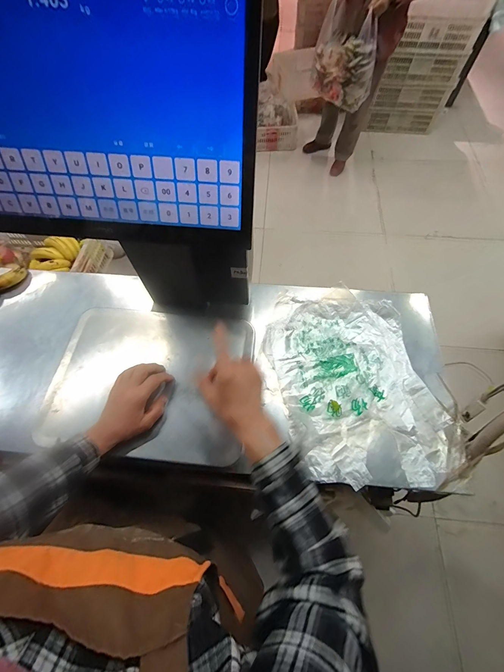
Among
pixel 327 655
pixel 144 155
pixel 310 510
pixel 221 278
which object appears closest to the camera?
pixel 327 655

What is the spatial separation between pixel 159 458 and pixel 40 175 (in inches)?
17.56

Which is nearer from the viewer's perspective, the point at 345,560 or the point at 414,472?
the point at 345,560

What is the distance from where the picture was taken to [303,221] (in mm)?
2439

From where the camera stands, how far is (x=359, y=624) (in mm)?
273

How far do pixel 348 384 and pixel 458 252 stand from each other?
1.91m

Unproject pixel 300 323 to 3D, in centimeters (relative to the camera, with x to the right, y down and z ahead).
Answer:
(11.9, -3.0, 71.3)

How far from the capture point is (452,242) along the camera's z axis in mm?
2021

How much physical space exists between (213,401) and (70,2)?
0.43 metres

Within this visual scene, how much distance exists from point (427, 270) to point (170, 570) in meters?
2.29

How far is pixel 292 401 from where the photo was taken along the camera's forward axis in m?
0.62

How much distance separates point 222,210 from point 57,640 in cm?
40.6

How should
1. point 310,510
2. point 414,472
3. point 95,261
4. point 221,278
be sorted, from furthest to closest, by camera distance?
1. point 95,261
2. point 221,278
3. point 414,472
4. point 310,510

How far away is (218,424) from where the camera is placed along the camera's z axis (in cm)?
53.3

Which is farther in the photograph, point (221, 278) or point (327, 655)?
point (221, 278)

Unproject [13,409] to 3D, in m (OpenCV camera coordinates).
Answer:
(-0.530, 0.163, 0.644)

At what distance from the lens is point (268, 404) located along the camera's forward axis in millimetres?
623

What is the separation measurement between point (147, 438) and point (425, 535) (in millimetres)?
1416

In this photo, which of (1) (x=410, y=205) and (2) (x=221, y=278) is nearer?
(2) (x=221, y=278)

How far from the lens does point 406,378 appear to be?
65.0 centimetres

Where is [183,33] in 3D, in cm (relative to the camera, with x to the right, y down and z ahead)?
(-6.2, -27.0, 26.0)

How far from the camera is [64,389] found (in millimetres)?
578

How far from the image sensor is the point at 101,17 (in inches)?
10.14
